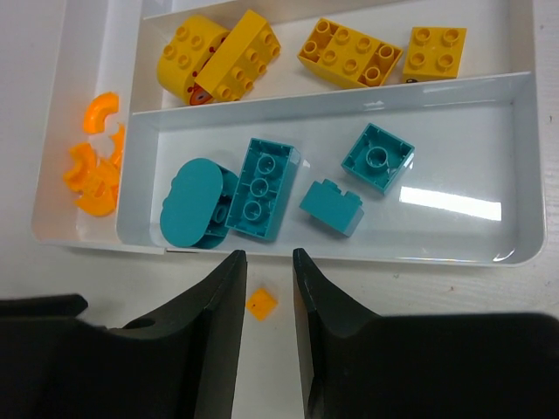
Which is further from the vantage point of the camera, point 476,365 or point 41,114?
point 41,114

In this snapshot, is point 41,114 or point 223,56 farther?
point 41,114

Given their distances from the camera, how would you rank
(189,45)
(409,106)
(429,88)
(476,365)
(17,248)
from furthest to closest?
(17,248)
(189,45)
(409,106)
(429,88)
(476,365)

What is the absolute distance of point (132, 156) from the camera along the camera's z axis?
26.1 cm

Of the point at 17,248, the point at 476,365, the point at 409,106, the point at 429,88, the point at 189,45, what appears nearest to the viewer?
the point at 476,365

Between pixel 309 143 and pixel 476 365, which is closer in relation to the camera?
pixel 476 365

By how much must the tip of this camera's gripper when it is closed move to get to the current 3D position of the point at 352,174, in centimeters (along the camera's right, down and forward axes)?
(5.0, -4.3, 6.7)

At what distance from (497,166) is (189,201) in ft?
0.641

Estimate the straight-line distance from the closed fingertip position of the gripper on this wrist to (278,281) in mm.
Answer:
99

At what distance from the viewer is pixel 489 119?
0.688ft

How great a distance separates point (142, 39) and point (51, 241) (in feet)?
0.566

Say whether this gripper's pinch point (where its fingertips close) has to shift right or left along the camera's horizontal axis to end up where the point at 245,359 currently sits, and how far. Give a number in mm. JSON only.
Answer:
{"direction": "left", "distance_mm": 20}

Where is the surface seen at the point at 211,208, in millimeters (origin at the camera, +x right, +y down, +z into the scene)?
(-46, -3, 228)

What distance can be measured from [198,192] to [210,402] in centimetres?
17.0

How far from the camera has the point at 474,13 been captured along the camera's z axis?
221 mm

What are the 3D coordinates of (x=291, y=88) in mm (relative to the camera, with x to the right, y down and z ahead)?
(7, -92, 257)

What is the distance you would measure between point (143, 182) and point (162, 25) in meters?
0.128

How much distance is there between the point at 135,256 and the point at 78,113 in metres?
0.141

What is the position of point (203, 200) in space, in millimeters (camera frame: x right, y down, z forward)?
(-52, -8, 231)

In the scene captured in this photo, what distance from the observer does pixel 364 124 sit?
0.770 feet

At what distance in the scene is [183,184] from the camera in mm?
238

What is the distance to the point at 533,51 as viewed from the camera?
17.8 cm

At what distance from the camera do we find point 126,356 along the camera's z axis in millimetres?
44

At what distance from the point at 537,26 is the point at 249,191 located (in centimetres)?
20.9

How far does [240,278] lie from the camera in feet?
0.426

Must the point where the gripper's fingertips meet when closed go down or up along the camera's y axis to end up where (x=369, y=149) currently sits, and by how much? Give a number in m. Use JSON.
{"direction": "up", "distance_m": 0.057}

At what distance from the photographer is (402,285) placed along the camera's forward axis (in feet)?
0.711
